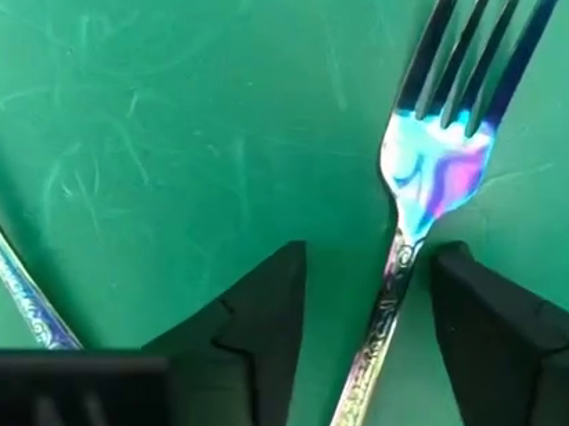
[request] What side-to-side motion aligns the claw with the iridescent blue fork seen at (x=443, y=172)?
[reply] Right: 0.015 meters.
